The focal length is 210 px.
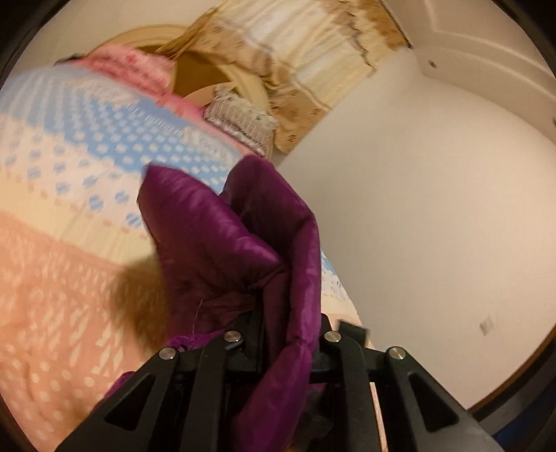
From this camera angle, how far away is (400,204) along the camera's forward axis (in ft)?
4.555

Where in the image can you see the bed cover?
(62, 243)

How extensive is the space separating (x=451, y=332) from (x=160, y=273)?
57.10 inches

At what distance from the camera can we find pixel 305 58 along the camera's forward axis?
118.0cm

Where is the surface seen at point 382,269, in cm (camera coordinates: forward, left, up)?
(136.4, -72.2, -21.2)

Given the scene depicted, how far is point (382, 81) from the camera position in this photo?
140.9 cm

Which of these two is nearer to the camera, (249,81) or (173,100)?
(173,100)

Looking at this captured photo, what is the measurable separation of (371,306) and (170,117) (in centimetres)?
160.0

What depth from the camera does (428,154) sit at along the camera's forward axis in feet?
4.222

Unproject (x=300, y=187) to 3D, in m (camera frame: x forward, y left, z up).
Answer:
(2.012, -0.208, 0.494)

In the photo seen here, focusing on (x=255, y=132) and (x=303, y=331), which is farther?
(x=255, y=132)

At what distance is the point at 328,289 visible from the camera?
621mm

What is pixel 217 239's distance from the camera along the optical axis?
107mm

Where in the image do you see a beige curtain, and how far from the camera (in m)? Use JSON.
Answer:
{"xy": [312, 70], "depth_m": 1.264}

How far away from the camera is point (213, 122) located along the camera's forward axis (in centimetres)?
111.2

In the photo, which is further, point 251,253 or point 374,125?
point 374,125

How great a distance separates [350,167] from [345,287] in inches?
41.71

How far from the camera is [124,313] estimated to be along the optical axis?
0.173 meters

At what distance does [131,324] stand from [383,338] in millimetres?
1448
